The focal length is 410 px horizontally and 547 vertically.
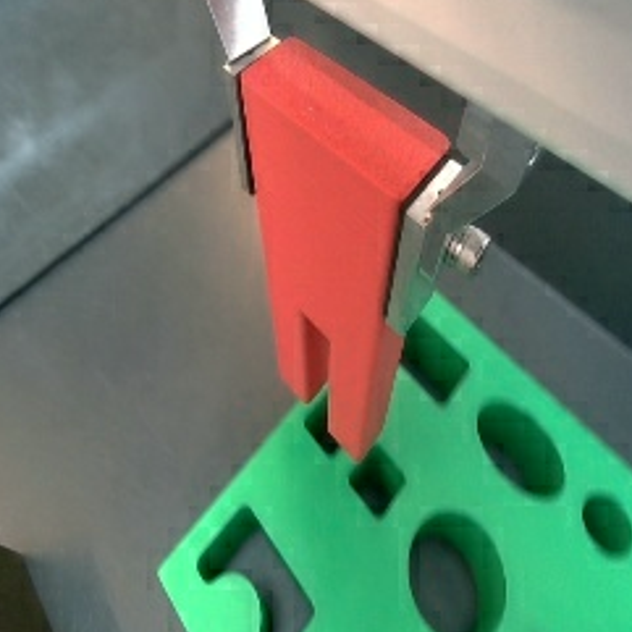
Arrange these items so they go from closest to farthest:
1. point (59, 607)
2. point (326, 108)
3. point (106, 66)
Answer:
point (326, 108), point (59, 607), point (106, 66)

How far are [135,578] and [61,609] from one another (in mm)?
48

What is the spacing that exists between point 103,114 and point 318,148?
38.3cm

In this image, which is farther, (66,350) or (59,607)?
(66,350)

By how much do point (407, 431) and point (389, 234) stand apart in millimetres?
169

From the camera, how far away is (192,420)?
1.034 ft

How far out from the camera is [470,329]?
0.29 meters

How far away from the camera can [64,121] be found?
389 millimetres

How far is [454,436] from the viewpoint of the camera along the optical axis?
25.5cm

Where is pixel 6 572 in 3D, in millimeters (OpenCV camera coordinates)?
(-190, 119, 245)

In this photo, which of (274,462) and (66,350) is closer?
(274,462)

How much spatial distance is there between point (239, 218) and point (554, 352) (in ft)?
0.96

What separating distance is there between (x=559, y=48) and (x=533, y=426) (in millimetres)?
237

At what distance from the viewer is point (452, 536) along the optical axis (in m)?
0.26

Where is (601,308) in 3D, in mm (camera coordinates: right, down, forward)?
(233, -5, 335)

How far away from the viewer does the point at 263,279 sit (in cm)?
37.2

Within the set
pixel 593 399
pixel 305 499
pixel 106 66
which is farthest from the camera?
pixel 106 66

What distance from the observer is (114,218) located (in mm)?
411

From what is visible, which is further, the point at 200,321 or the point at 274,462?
the point at 200,321

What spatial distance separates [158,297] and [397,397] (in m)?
0.23

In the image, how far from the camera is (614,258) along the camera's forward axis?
0.31 m

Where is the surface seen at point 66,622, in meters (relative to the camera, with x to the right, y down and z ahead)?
(-0.161, 0.149, 0.258)

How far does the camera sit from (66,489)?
0.29 metres
